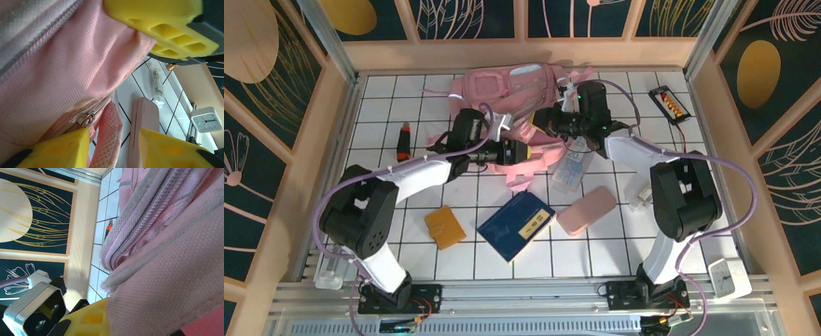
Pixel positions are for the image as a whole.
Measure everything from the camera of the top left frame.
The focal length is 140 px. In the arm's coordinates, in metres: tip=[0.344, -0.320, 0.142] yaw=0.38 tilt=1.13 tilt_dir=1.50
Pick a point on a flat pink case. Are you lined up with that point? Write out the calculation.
Flat pink case: pixel (146, 115)
Spot straight below the gripper: (108, 135)
Gap right in the image ≈ 0.194 m
Gap up in the image ≈ 0.070 m
Image right, in the arm's axes = (cos(yaw), sin(yaw)) = (cos(0.38), sin(0.38)) = (0.929, 0.371)
Image up, in the arm's axes = (-sin(yaw), cos(yaw)) = (-0.371, 0.929)
Move = gap right · image right + gap up · image up = 0.194 · (0.929, 0.371) + 0.070 · (-0.371, 0.929) = (0.154, 0.137) m
New position = tip + move = (0.344, -0.320) + (0.154, 0.137) = (0.498, -0.183) m
Length of the move = √(0.154² + 0.137²) = 0.206 m
Lined up (within 0.02 m)? 0.206 ≥ 0.02, so no
